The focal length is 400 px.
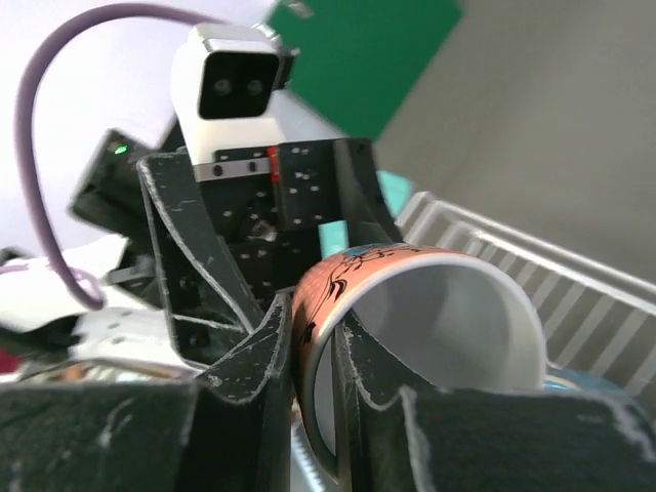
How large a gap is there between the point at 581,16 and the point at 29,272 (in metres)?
0.751

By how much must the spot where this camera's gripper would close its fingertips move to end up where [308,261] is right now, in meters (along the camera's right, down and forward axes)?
(-0.008, -0.013, 0.097)

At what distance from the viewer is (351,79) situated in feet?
2.365

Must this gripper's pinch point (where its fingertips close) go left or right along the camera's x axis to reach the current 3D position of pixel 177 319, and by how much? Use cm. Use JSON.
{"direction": "left", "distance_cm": 6.9}

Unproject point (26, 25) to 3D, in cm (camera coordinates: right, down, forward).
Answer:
(-44.0, -32.7, 58.1)

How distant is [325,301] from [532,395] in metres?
0.085

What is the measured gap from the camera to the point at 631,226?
15.93 inches

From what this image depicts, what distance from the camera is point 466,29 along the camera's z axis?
71.9 centimetres

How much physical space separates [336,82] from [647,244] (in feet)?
1.738

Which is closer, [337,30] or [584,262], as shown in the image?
[584,262]

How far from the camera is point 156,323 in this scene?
508 millimetres

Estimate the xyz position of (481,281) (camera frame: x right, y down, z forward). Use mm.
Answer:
(54, 11, 142)

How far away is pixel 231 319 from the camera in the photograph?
0.175m

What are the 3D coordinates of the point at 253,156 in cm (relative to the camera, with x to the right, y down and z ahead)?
(-4.2, -5.2, 22.6)

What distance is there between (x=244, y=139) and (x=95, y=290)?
21.2cm

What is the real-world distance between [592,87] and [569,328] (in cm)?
30.9

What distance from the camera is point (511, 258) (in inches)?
19.04

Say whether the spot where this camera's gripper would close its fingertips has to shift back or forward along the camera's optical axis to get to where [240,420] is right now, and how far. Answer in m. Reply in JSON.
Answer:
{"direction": "back", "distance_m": 0.117}

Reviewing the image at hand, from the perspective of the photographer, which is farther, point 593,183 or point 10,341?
point 593,183

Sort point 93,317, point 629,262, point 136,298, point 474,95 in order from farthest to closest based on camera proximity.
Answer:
point 474,95, point 93,317, point 629,262, point 136,298

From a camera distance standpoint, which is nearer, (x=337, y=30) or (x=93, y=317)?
(x=93, y=317)

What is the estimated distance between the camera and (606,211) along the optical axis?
428mm

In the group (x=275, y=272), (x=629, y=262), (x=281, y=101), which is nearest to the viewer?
(x=275, y=272)

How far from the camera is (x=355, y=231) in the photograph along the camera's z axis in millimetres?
242

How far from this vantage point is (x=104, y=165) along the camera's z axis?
242 mm

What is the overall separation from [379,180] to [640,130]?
0.377 m

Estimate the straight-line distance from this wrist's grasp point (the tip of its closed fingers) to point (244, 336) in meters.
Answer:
0.040
